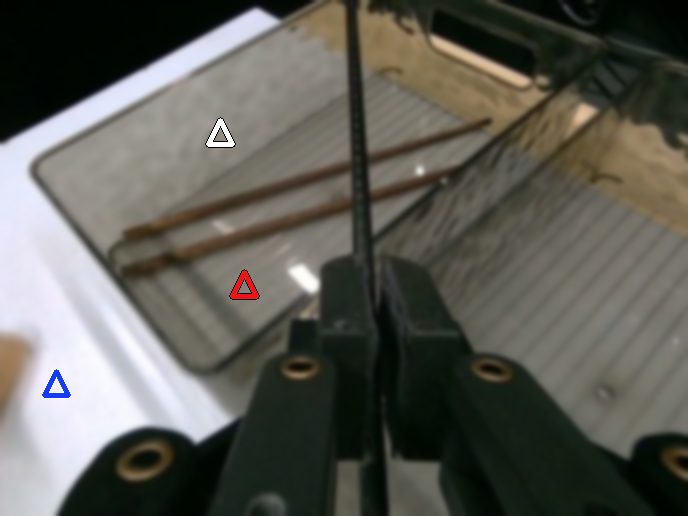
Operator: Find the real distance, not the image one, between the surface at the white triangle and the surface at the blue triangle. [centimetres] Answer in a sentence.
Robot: A string stretched from the surface at the white triangle to the surface at the blue triangle would measure 17.1 centimeters.
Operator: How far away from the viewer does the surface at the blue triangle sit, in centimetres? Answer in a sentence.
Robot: The z-distance from the camera to the surface at the blue triangle is 23.4 centimeters.
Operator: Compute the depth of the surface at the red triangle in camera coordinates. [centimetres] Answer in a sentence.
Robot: The surface at the red triangle sits 26.0 centimeters from the camera.
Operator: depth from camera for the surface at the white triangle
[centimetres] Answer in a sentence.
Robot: The surface at the white triangle has a depth from the camera of 29.1 centimeters.
